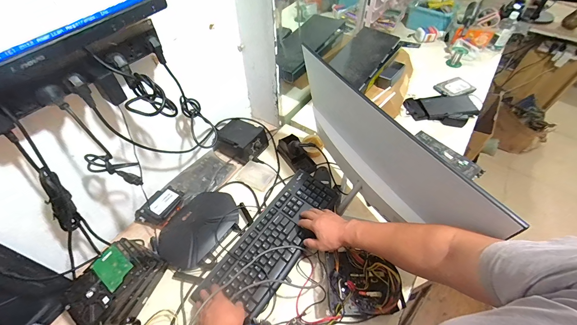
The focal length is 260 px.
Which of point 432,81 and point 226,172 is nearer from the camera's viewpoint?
point 226,172

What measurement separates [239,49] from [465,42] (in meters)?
1.010

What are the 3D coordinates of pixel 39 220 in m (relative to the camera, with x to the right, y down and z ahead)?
(-0.524, 0.122, 0.555)

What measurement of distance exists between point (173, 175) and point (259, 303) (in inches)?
18.32

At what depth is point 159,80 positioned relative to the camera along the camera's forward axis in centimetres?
63.5

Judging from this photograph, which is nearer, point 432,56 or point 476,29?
point 476,29

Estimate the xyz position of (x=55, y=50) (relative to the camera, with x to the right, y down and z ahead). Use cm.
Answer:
(-37.1, -17.7, 42.0)

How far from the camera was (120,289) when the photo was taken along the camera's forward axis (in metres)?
0.524

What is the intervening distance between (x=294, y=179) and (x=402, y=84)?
63.3 cm

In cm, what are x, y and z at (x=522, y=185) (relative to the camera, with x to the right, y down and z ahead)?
(146.3, 14.3, 165.4)

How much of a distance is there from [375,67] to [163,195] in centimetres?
86.6

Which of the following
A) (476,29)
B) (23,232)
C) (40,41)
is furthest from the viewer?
(476,29)

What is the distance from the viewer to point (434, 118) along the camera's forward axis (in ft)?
3.240

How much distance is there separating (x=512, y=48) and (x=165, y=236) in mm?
1959

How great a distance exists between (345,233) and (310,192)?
213mm

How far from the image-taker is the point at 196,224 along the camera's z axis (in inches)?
28.53

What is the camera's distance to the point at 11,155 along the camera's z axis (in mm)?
472

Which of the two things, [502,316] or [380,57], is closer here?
[502,316]

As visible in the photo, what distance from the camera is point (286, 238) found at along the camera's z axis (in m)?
0.686

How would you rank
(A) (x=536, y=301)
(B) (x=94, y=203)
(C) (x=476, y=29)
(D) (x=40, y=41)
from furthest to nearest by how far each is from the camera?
(C) (x=476, y=29)
(B) (x=94, y=203)
(D) (x=40, y=41)
(A) (x=536, y=301)

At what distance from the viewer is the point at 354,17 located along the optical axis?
1204 millimetres

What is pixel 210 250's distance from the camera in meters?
0.699

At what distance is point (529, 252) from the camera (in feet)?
0.927
